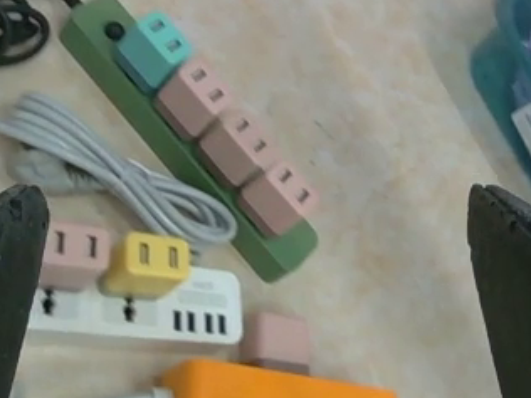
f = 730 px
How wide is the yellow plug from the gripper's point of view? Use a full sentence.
From the image, the width of the yellow plug is estimated at 4.4 centimetres.
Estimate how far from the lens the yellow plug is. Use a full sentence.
Judging by eye, the yellow plug is 41.0 centimetres from the camera.
